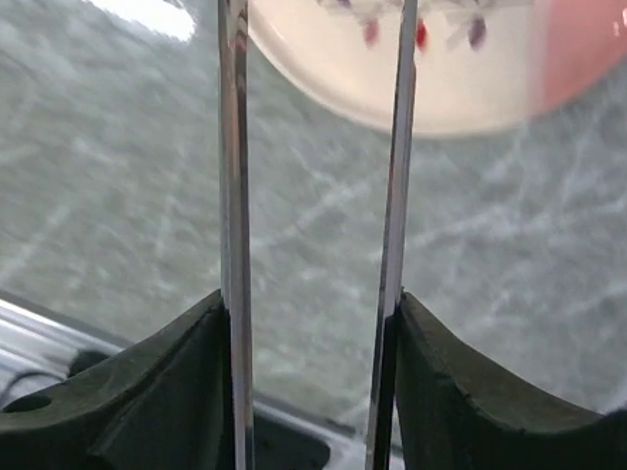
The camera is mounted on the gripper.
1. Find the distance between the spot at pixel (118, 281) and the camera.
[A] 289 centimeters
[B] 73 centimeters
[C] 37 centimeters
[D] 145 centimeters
C
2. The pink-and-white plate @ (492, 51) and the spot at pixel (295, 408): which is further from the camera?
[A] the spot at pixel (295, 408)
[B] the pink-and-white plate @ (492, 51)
A
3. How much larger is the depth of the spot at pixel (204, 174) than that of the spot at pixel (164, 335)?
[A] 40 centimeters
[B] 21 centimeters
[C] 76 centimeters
B
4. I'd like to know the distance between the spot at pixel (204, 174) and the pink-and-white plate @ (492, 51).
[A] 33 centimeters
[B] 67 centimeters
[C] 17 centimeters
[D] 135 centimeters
C
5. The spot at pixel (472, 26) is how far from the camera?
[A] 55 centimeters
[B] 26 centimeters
B
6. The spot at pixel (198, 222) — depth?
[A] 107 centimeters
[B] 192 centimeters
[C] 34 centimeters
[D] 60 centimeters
C
